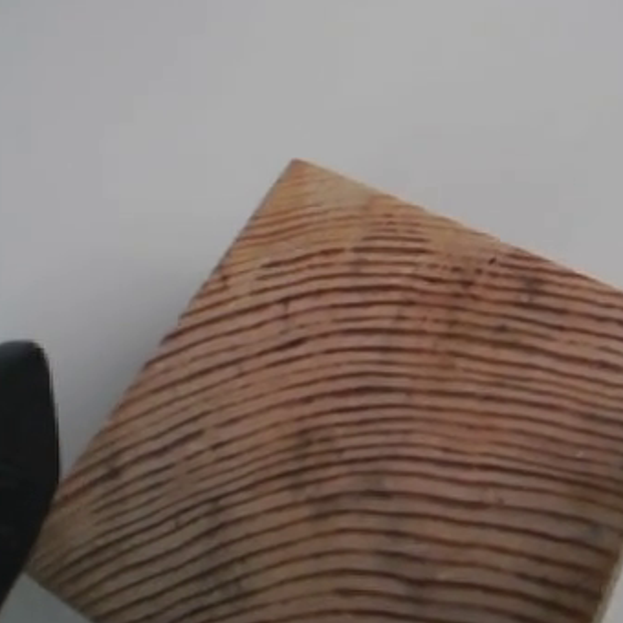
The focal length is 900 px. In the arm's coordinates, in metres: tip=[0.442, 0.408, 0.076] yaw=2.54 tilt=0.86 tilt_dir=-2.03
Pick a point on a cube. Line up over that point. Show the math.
Cube: pixel (396, 444)
Spot straight below the gripper: (433, 477)
Offset right in the picture ≈ -0.006 m
Offset up in the picture ≈ 0.005 m
Picture right, in the arm's axes = (cos(yaw), sin(yaw)) = (cos(2.54), sin(2.54)) = (-0.824, 0.566)
Picture up, in the arm's axes = (-sin(yaw), cos(yaw)) = (-0.566, -0.824)
Move = offset right × picture right + offset up × picture up = -0.006 × (-0.824, 0.566) + 0.005 × (-0.566, -0.824) = (0.002, -0.008) m
Target = tip + move = (0.442, 0.408) + (0.002, -0.008) = (0.444, 0.400) m
Length of the move = √(0.002² + (-0.008)²) = 0.008 m
Lined up already (within 0.02 m)? 0.008 < 0.02, so yes
